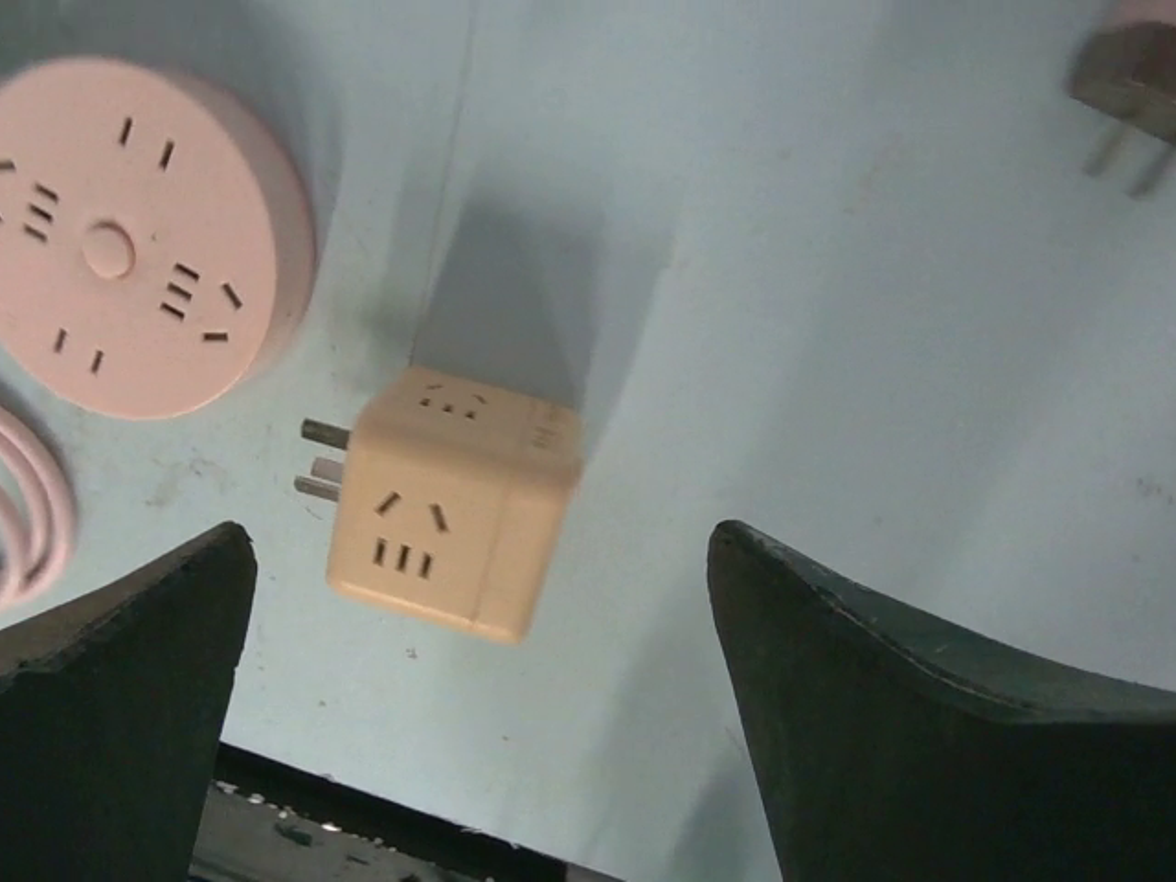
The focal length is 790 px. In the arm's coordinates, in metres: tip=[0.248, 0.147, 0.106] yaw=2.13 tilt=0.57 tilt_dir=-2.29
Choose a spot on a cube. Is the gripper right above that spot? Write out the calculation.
Cube: pixel (451, 502)
Going straight down, the gripper lands at: (519, 440)
Gap right in the image ≈ -0.017 m
Gap up in the image ≈ -0.013 m
Image right, in the arm's axes = (cos(yaw), sin(yaw)) = (cos(2.13), sin(2.13)) = (-0.531, 0.848)
Image up, in the arm's axes = (-sin(yaw), cos(yaw)) = (-0.848, -0.531)
Move = gap right · image right + gap up · image up = -0.017 · (-0.531, 0.848) + (-0.013) · (-0.848, -0.531) = (0.020, -0.008) m
New position = tip + move = (0.248, 0.147) + (0.020, -0.008) = (0.268, 0.139) m
Distance to move = √(0.020² + (-0.008)²) = 0.022 m
Lined up (within 0.02 m)? 0.022 ≥ 0.02, so no
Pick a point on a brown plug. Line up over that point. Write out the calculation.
Brown plug: pixel (1165, 83)
Going straight down, the gripper lands at: (519, 440)
Gap right in the image ≈ 0.139 m
Gap up in the image ≈ 0.082 m
Image right, in the arm's axes = (cos(yaw), sin(yaw)) = (cos(2.13), sin(2.13)) = (-0.531, 0.848)
Image up, in the arm's axes = (-sin(yaw), cos(yaw)) = (-0.848, -0.531)
Move = gap right · image right + gap up · image up = 0.139 · (-0.531, 0.848) + 0.082 · (-0.848, -0.531) = (-0.143, 0.074) m
New position = tip + move = (0.248, 0.147) + (-0.143, 0.074) = (0.105, 0.221) m
Distance to move = √((-0.143)² + 0.074²) = 0.161 m
Lined up to begin with (within 0.02 m)? 0.161 ≥ 0.02, so no
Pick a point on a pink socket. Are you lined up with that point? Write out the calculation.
Pink socket: pixel (131, 260)
Going straight down, the gripper lands at: (519, 440)
Gap right in the image ≈ -0.112 m
Gap up in the image ≈ 0.043 m
Image right, in the arm's axes = (cos(yaw), sin(yaw)) = (cos(2.13), sin(2.13)) = (-0.531, 0.848)
Image up, in the arm's axes = (-sin(yaw), cos(yaw)) = (-0.848, -0.531)
Move = gap right · image right + gap up · image up = -0.112 · (-0.531, 0.848) + 0.043 · (-0.848, -0.531) = (0.023, -0.118) m
New position = tip + move = (0.248, 0.147) + (0.023, -0.118) = (0.271, 0.029) m
Distance to move = √(0.023² + (-0.118)²) = 0.120 m
Lined up (within 0.02 m)? 0.120 ≥ 0.02, so no
